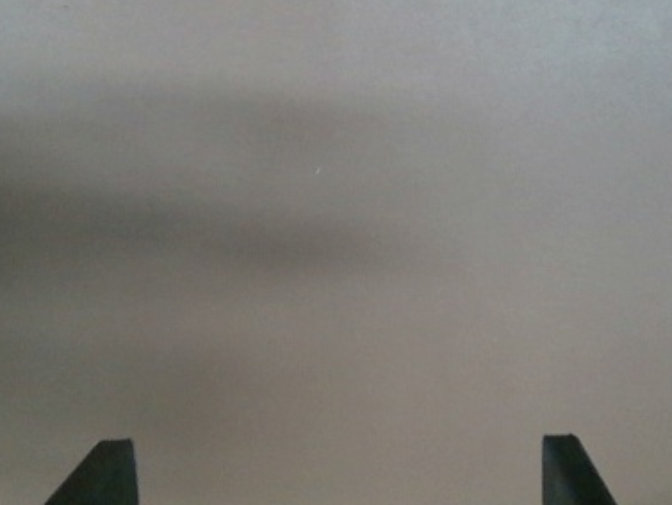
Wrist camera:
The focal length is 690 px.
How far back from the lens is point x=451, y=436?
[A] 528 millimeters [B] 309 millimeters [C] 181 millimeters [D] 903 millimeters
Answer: A
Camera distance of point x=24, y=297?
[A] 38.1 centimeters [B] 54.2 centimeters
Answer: B
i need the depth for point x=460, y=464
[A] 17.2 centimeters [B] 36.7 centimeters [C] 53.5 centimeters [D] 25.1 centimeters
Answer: C
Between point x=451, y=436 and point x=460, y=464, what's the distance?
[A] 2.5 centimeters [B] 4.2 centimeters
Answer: A
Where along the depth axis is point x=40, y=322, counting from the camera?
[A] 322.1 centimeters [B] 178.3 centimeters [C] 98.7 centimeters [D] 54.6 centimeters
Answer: D
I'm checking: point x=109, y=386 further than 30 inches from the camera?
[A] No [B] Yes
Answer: A
